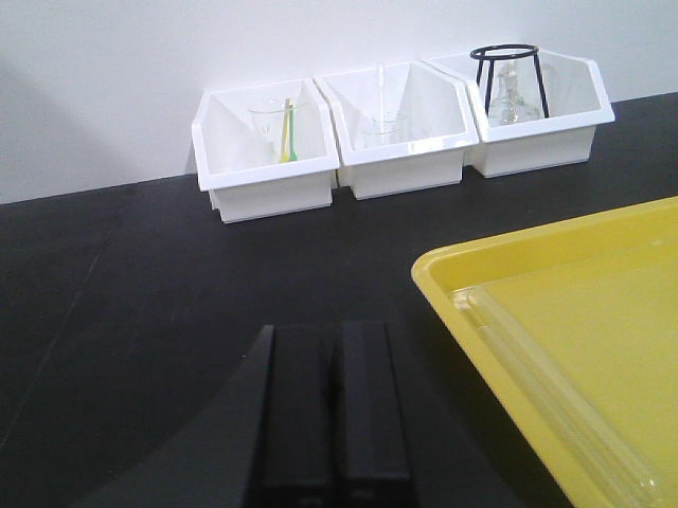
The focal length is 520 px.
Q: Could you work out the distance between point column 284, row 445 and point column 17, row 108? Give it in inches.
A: 31.1 in
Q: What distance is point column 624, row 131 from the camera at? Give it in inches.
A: 28.3 in
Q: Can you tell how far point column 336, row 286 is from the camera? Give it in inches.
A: 18.2 in
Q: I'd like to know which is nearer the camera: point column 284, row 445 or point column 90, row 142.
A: Point column 284, row 445
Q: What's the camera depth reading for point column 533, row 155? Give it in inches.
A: 24.5 in
